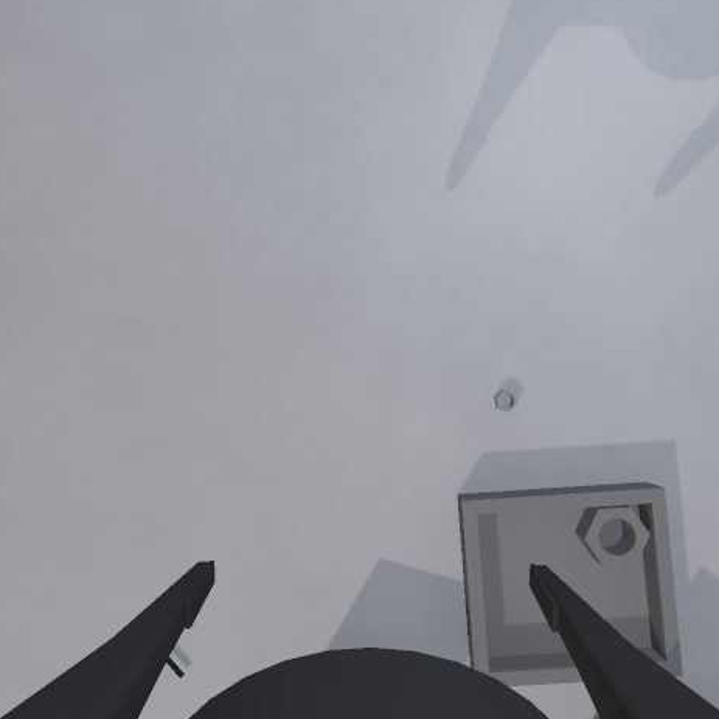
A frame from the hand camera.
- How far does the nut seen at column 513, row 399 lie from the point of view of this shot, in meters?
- 0.263 meters
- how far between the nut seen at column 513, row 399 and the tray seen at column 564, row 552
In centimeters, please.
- 7.6 centimeters
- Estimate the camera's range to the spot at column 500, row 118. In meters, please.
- 0.276 meters
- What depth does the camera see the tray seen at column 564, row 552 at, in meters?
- 0.258 meters
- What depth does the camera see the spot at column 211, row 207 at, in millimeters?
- 281 millimeters
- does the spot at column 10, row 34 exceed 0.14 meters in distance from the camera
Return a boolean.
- true
